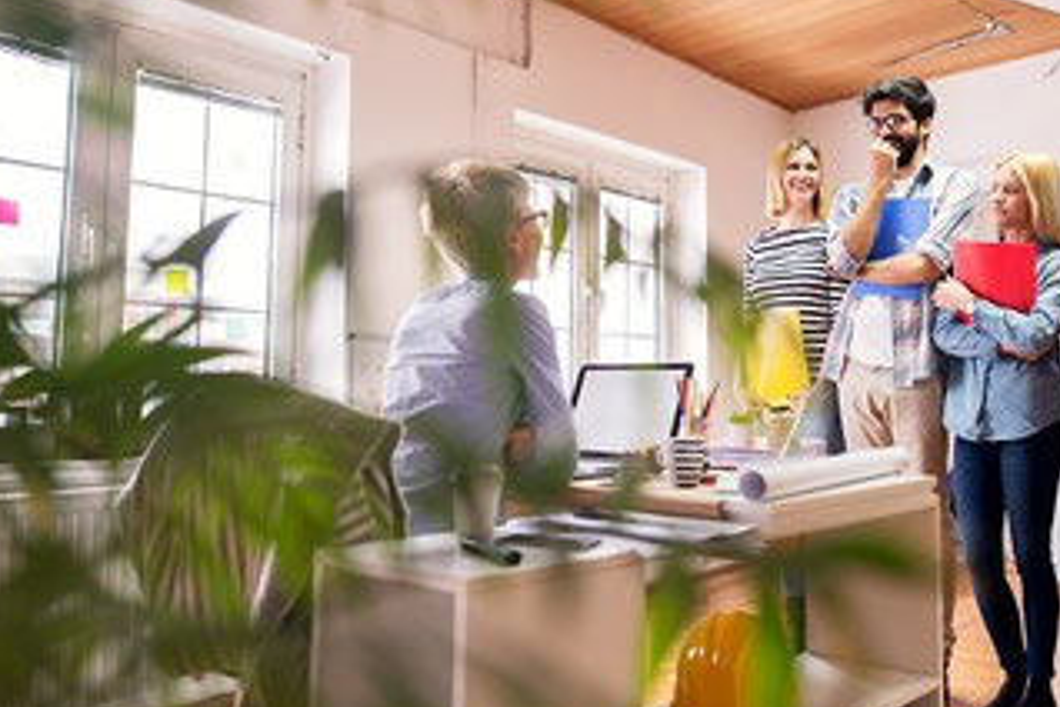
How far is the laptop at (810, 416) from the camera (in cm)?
181.7
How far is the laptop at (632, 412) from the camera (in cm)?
162.6
